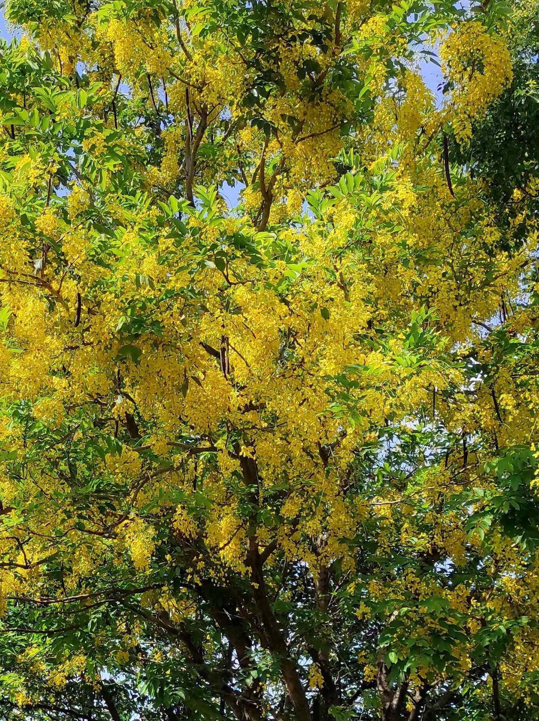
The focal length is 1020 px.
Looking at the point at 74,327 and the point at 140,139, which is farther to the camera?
the point at 140,139

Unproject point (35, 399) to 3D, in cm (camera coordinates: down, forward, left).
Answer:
(22, 557, 130)

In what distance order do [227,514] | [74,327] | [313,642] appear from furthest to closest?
[313,642] → [227,514] → [74,327]

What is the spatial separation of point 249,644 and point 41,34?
16.3 feet

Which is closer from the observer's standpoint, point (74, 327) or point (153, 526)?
point (74, 327)

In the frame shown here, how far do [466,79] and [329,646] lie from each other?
407 cm

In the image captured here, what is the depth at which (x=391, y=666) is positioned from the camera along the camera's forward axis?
6.50 meters

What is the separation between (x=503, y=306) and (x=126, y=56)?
3.03m

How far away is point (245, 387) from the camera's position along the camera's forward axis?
209 inches

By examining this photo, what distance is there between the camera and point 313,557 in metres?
6.86

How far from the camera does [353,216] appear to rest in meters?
5.31

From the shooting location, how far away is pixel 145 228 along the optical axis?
203 inches

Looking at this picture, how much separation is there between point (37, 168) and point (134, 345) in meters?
1.24

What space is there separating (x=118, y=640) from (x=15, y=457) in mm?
2683

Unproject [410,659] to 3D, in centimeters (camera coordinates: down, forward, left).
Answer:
(158, 533, -74)

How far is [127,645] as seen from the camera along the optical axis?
8012 mm

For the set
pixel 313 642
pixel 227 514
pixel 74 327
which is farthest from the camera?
pixel 313 642

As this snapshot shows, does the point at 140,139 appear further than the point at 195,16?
Yes

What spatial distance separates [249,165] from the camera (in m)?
8.16

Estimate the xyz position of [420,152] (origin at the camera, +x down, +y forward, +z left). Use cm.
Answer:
(-148, 770, -108)

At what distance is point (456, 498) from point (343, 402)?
0.86 meters

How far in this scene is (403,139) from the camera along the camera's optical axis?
289 inches

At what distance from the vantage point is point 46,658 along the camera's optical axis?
27.3ft
